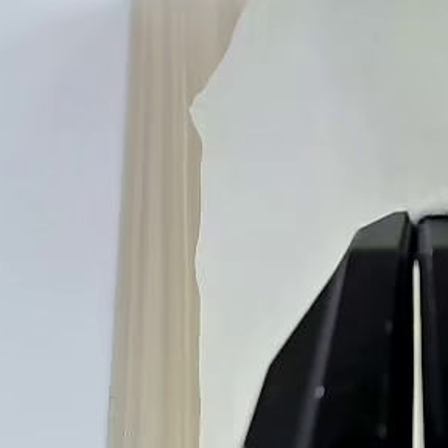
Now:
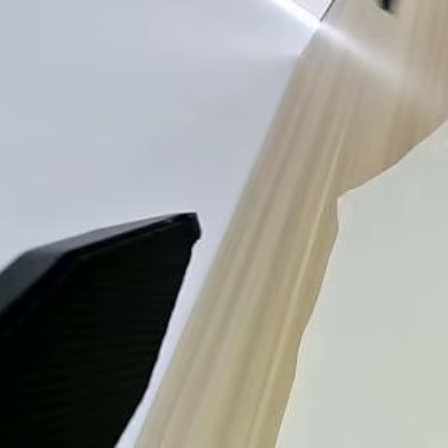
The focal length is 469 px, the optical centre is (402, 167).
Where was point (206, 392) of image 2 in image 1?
[147, 350]
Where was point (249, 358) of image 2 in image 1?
[172, 301]
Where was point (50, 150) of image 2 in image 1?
out of view
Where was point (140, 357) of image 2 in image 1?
on the gripper
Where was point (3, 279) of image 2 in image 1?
on the gripper
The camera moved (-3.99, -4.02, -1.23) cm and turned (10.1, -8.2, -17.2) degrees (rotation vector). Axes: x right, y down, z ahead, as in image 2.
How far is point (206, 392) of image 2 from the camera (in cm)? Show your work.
In image 1: (147, 350)
Lens distortion: small
Without the rotation = (147, 350) rotated by (-10.1, 8.2, 17.2) degrees = (160, 357)
Disparity in x = 160 - 206 = -46 px
Pixels from centre = 160 - 402 = -242 px
Depth = (focal length · move right - pixels from centre · move ahead) / disparity = (469 · (-3.99) - (-242) · (-1.23)) / (-46) = (-1871.31 - 297.66) / (-46) = -2168.97 / (-46) = 47.2 cm
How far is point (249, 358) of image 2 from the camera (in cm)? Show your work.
In image 1: (172, 301)
Lens distortion: small
Without the rotation = (172, 301) rotated by (-10.1, 8.2, 17.2) degrees = (199, 317)
Disparity in x = 199 - 249 = -50 px
Pixels from centre = 199 - 402 = -203 px
Depth = (focal length · move right - pixels from centre · move ahead) / disparity = (469 · (-3.99) - (-203) · (-1.23)) / (-50) = (-1871.31 - 249.69) / (-50) = -2121 / (-50) = 42.4 cm
